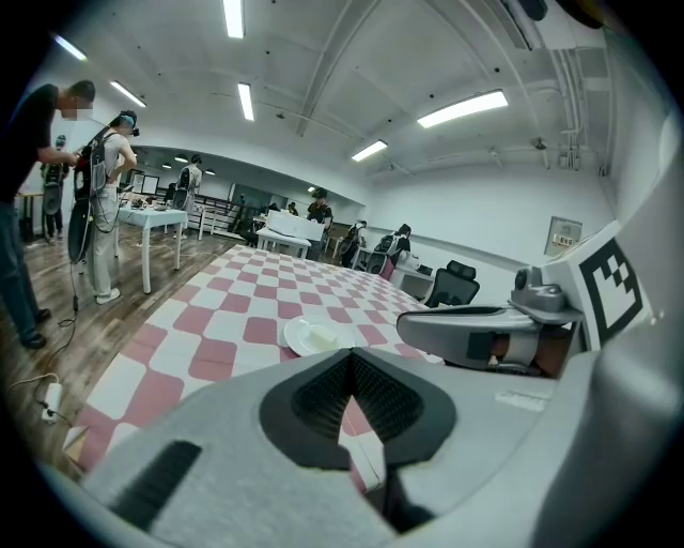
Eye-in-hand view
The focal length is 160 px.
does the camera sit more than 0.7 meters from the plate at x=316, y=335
no

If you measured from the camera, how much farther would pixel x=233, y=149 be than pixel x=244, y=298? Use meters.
~2.7 meters

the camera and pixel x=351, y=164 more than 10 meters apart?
no

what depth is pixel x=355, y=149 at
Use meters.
~3.8 meters

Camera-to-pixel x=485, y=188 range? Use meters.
~2.0 meters

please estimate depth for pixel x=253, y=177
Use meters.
~4.1 meters

